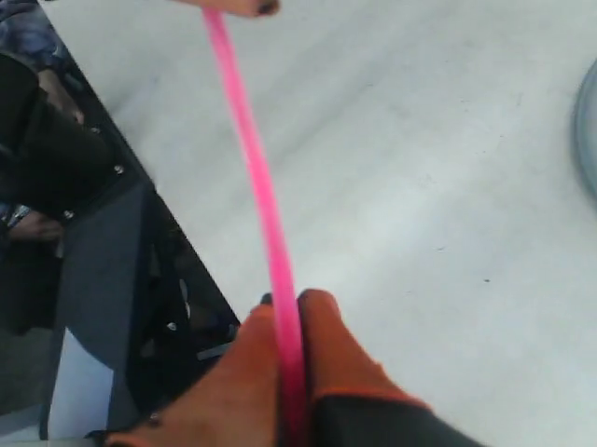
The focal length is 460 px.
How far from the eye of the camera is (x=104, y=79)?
60.9cm

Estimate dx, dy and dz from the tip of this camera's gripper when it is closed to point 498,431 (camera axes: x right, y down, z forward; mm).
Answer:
(127, 112, 173)

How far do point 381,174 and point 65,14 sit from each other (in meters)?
0.599

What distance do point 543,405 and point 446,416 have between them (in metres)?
0.060

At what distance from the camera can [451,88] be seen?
40.6cm

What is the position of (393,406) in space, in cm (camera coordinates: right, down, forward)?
(1.4, 3.0, 6.9)

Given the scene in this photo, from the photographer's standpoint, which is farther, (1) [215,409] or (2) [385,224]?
(2) [385,224]

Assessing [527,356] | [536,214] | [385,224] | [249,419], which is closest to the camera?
[249,419]

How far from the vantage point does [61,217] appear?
1.615 ft

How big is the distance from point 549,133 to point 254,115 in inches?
10.74

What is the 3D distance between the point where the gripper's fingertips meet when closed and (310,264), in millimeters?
270

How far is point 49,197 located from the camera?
1.526 ft

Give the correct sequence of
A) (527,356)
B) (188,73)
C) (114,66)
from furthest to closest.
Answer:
(114,66) > (188,73) > (527,356)

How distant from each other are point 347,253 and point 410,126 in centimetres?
12.7

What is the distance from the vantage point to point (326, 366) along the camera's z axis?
0.081 metres

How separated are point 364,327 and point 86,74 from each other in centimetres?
51.7

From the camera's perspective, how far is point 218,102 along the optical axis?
511mm

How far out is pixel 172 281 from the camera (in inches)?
21.12

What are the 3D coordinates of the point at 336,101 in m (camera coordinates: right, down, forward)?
(0.038, -0.100, 0.449)

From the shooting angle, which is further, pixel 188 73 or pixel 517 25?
pixel 188 73

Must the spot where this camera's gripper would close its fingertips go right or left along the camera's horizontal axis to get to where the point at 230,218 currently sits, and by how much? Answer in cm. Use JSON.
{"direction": "left", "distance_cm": 6.3}

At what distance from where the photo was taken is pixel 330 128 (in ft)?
1.439

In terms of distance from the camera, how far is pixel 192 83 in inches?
21.28

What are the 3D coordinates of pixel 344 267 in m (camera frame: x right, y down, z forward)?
(0.039, 0.052, 0.376)

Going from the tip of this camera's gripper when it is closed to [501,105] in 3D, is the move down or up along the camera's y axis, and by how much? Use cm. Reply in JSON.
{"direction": "up", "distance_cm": 11.3}

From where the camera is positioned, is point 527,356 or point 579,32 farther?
point 579,32

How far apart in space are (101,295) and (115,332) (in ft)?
0.132
